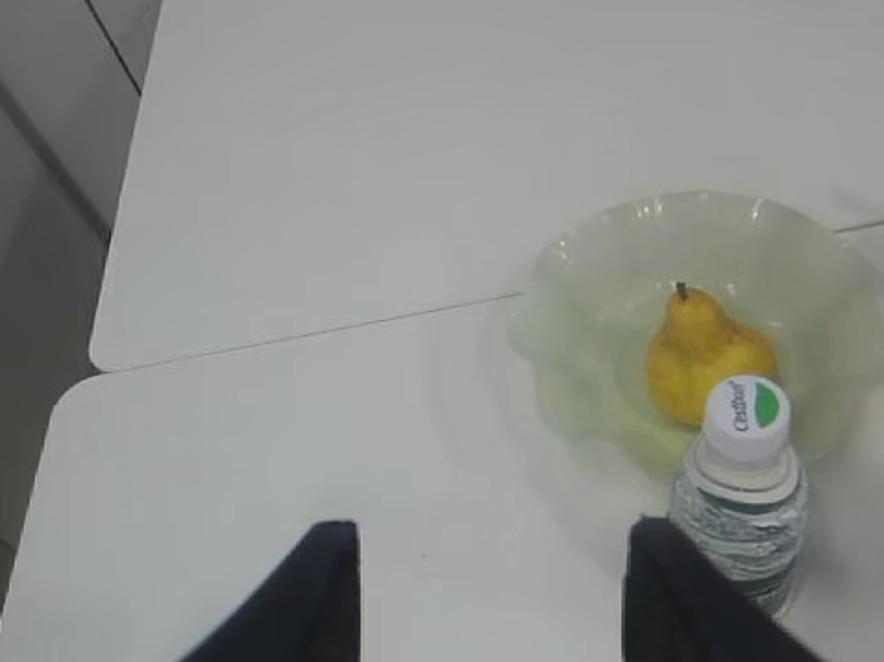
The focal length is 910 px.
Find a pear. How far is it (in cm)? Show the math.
Position in the image: (703, 346)
Edges: (668, 413), (735, 320)
Span in the image = sqrt((735 - 668)**2 + (413 - 320)**2) = 115 px
Actual span ~ 6.6 cm
Distance from the camera = focal length * actual span / span in the image = 910 * 6.6 / 115 = 52.2 cm
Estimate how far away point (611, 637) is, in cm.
48.5
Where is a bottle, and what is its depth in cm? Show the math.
Position in the image: (740, 485)
Edges: (675, 476), (805, 504)
Span in the image = sqrt((805 - 675)**2 + (504 - 476)**2) = 133 px
Actual span ~ 5.4 cm
Distance from the camera = focal length * actual span / span in the image = 910 * 5.4 / 133 = 36.9 cm
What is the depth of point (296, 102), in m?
0.848
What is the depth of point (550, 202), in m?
0.704
